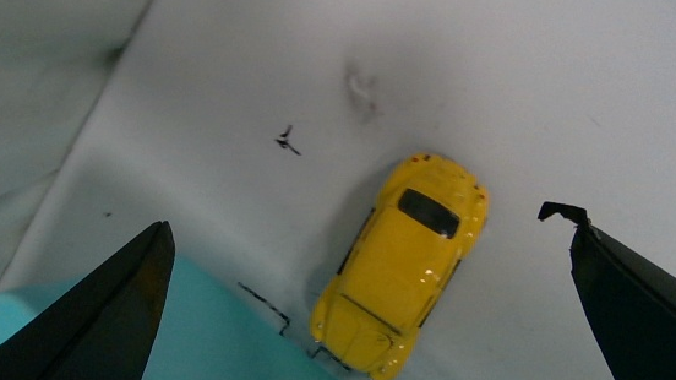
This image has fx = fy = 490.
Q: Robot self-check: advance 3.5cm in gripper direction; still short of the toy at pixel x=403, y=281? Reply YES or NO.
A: YES.
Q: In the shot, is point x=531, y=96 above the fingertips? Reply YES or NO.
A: YES.
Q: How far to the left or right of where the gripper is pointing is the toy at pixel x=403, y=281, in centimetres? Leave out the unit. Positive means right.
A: +2.5
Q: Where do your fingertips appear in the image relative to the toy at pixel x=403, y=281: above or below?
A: Above.
